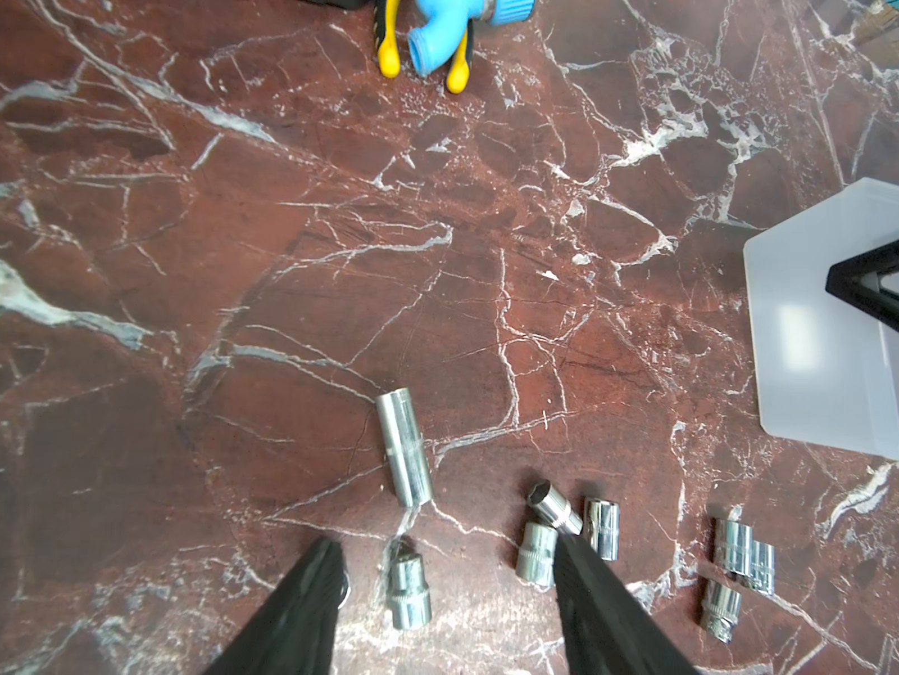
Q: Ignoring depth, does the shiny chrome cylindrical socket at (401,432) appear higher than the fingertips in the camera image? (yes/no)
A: yes
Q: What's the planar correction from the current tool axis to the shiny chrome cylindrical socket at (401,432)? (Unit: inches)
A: left: 0.8 inches; down: 0.9 inches
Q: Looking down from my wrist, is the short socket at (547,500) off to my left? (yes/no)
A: no
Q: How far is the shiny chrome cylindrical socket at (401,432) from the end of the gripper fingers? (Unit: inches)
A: about 3.0 inches
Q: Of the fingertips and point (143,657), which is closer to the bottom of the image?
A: point (143,657)
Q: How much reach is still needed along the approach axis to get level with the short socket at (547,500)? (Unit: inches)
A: about 2.7 inches
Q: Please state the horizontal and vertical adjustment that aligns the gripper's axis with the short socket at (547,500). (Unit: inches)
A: right: 1.9 inches; down: 2.4 inches
